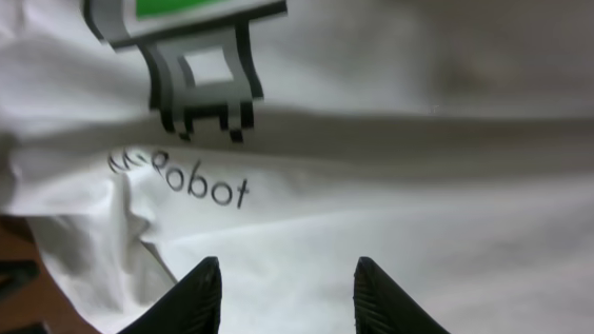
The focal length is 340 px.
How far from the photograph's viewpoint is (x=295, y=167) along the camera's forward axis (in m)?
0.162

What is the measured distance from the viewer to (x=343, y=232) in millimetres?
169

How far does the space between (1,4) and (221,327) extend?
0.786 ft

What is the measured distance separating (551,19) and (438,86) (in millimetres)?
38

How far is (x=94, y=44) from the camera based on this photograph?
6.94 inches

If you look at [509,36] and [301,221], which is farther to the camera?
[301,221]

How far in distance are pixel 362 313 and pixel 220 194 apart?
11.0 cm

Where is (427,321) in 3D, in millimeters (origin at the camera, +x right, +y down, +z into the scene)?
(24, 28, 63)

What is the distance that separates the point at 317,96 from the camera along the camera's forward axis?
14.6 cm

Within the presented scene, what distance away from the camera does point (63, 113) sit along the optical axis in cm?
20.4

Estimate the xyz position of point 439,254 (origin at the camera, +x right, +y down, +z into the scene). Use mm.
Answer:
(65, 40, 157)

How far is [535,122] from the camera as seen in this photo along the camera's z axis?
4.84 inches

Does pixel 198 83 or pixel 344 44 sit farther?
pixel 198 83

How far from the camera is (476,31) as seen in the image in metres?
0.117

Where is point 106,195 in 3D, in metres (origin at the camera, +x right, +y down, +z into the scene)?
(-0.119, 0.018, 0.210)

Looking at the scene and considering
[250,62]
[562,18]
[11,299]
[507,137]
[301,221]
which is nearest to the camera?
[562,18]

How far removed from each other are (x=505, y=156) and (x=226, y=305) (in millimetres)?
182

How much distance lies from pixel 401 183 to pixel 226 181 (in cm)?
8.4

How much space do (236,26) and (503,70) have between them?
106 millimetres

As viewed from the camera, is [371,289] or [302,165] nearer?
[371,289]

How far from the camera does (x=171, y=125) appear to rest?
0.591 feet

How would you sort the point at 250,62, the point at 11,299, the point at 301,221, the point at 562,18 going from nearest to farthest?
the point at 562,18
the point at 250,62
the point at 301,221
the point at 11,299

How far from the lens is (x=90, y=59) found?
181 millimetres
